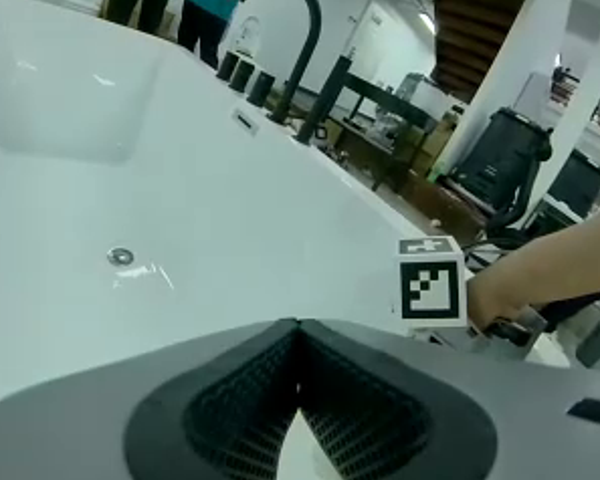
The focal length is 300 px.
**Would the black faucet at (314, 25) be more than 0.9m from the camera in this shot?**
no

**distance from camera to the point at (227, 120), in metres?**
0.71

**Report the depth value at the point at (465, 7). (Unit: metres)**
3.25

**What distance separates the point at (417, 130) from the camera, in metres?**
2.92

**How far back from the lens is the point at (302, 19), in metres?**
3.96

